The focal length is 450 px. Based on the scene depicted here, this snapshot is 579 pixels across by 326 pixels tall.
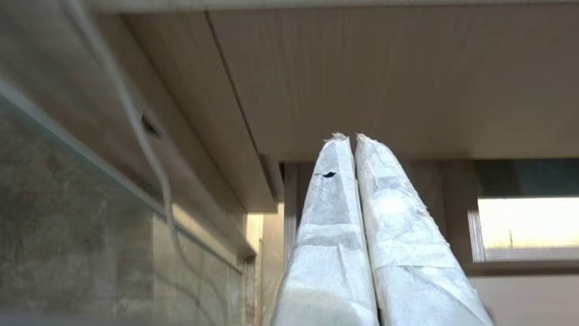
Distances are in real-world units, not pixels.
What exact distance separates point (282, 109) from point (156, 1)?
197mm

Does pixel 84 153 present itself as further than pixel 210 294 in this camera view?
No

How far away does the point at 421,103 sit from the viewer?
0.424 metres

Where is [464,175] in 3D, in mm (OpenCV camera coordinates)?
(246, 18, 624)

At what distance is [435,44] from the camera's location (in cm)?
33.2

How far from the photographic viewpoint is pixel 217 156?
547 mm

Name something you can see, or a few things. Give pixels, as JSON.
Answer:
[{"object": "glass panel", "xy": [5, 195]}]

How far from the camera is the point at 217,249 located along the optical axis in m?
0.687

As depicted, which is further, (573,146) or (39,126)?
(573,146)

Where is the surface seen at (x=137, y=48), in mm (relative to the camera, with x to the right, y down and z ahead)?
(-109, -82, 328)

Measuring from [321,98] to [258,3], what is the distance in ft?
0.543

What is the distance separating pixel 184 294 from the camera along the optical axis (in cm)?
53.6

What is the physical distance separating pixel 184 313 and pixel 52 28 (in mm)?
376

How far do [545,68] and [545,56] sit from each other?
0.019 m

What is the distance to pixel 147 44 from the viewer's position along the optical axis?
1.115 feet

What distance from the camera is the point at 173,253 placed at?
49.3 cm

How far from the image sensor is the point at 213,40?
33.5cm

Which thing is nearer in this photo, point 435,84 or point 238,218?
point 435,84
